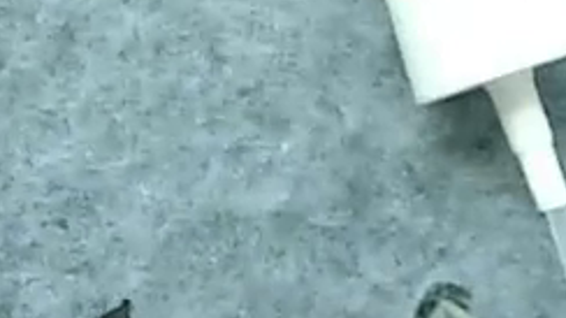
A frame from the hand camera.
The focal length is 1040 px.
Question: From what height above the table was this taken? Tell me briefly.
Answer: The camera is at 149 mm.

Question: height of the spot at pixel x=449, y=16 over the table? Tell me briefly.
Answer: Its height is 19 mm.

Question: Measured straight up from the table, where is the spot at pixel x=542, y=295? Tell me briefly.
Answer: It's 0 mm up.

